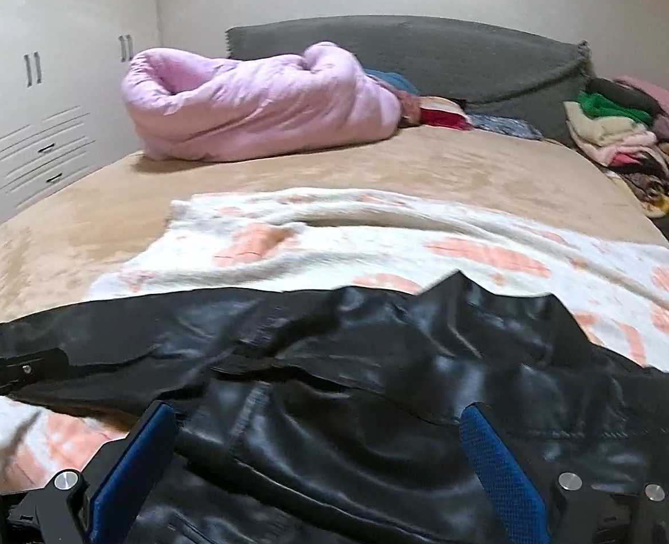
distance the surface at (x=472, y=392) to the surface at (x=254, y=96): 89 centimeters.
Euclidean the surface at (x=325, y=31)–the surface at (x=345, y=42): 15 centimeters.
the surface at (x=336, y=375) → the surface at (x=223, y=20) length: 257 centimeters.
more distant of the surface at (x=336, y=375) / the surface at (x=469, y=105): The surface at (x=469, y=105).
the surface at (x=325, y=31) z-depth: 168 centimeters.
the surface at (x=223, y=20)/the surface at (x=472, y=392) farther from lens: The surface at (x=223, y=20).
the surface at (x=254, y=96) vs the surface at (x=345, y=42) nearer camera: The surface at (x=254, y=96).
